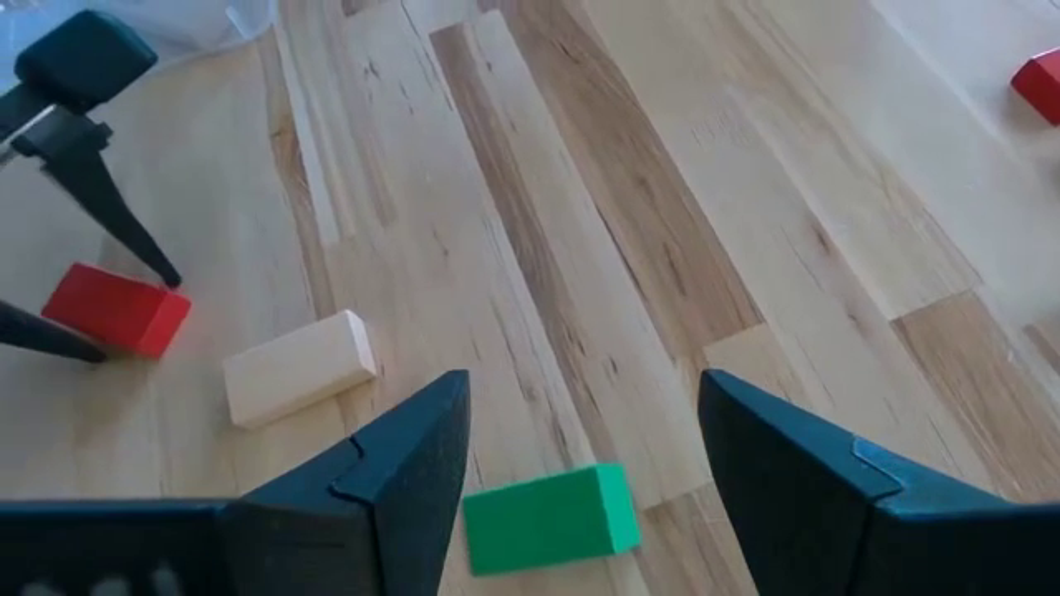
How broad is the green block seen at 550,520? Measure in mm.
approx. 29 mm

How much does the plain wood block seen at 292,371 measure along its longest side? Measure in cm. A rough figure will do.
approx. 6 cm

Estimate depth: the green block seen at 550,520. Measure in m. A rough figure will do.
approx. 0.19 m

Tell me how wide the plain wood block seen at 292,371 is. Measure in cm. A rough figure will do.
approx. 3 cm

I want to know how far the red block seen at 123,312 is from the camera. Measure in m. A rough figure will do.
approx. 0.25 m

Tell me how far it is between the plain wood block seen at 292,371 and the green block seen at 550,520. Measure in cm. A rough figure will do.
approx. 13 cm

